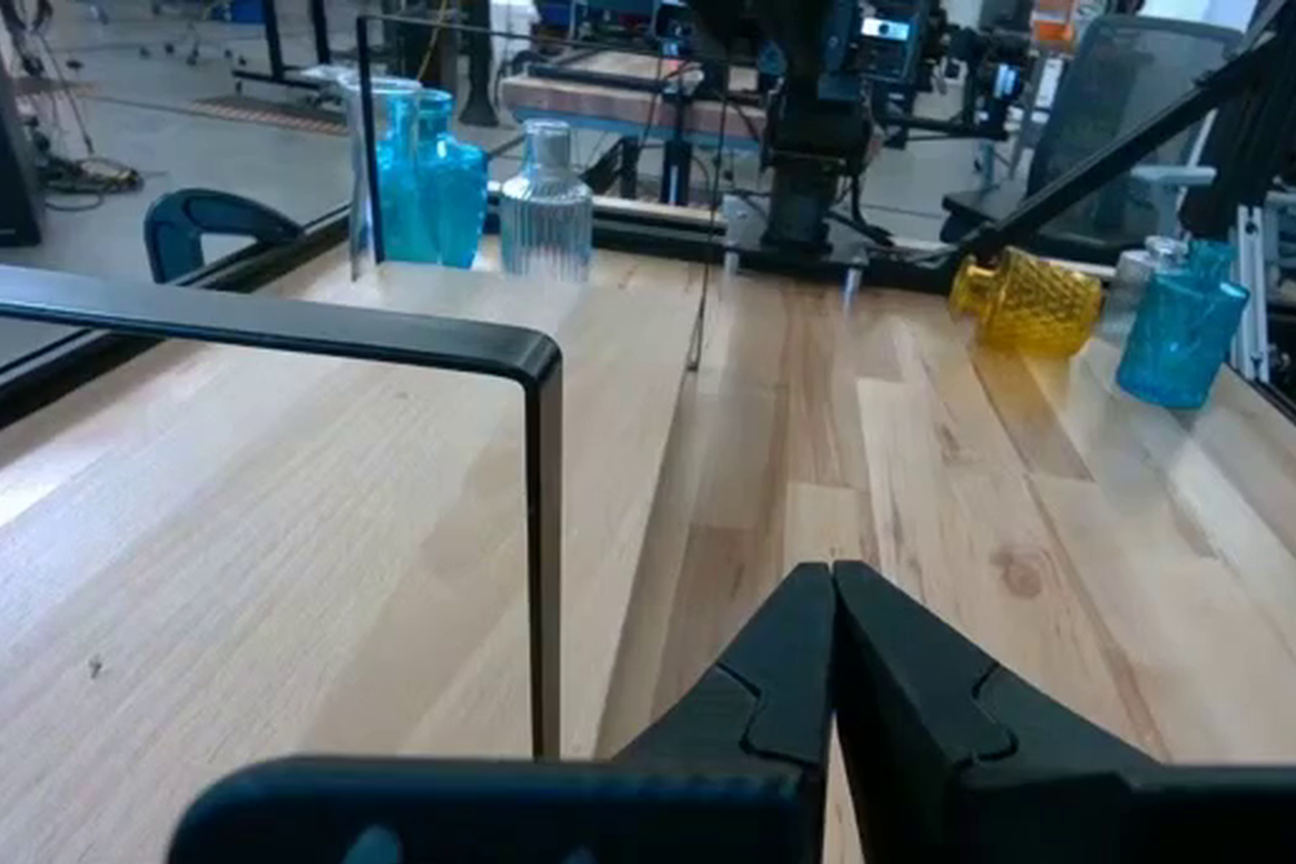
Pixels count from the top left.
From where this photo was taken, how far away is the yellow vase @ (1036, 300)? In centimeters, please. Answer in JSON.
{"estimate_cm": 60.9}
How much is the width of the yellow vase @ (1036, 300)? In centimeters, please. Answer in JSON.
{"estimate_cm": 6.8}
